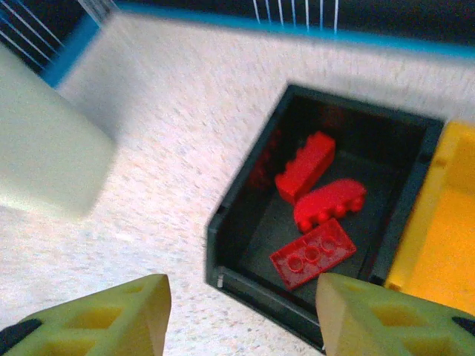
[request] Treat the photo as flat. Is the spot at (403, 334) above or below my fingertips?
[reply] In the photo, the spot at (403, 334) is below the fingertips.
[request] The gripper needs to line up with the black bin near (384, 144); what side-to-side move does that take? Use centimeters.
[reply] Close to 12.0 cm to the right.
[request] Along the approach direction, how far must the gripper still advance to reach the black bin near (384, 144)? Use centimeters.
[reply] Close to 16.2 cm.
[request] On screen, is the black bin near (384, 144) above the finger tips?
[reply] Yes.
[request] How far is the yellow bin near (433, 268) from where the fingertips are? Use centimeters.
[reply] About 20.9 cm straight-line.
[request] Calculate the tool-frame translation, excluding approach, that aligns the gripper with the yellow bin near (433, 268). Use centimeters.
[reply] You'd move 15.4 cm to the right and 9.3 cm down.
